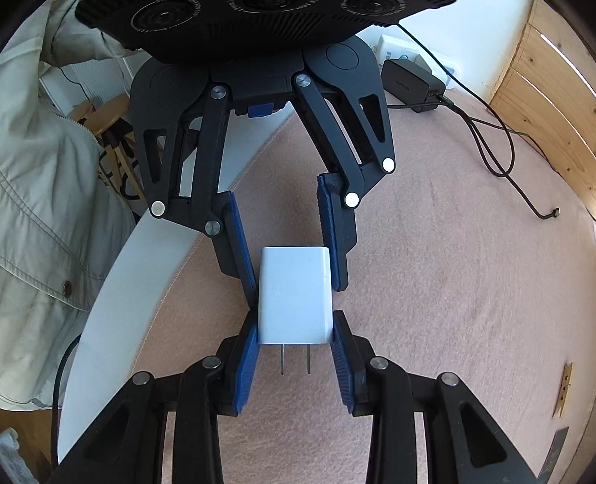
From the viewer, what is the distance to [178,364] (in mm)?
140

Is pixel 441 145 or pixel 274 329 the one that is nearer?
pixel 274 329

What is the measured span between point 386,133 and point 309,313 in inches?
3.55

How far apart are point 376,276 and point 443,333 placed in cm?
7.2

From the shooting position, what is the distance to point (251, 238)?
17.8cm

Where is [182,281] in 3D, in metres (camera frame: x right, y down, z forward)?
(-0.087, 0.029, 0.165)

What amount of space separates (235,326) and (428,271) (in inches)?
5.92

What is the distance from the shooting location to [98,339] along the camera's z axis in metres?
0.142

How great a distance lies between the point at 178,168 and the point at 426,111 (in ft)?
1.002

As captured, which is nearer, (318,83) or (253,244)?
(318,83)

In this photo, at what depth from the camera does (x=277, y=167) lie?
204mm

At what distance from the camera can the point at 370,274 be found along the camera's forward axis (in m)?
0.168

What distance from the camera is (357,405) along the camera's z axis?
0.199ft

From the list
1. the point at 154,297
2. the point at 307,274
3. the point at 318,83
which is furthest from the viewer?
the point at 154,297

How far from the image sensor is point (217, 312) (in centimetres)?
15.6

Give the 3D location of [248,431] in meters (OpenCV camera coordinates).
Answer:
(-0.033, 0.130, 0.124)

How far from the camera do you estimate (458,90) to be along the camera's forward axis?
290 mm

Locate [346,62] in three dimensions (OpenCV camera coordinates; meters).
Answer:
(0.021, -0.077, 0.080)

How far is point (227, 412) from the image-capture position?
2.35 inches

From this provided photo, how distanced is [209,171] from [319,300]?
0.243 ft

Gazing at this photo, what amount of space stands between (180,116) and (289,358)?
150mm

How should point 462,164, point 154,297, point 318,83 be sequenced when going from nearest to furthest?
point 318,83
point 154,297
point 462,164

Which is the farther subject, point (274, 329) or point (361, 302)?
point (361, 302)
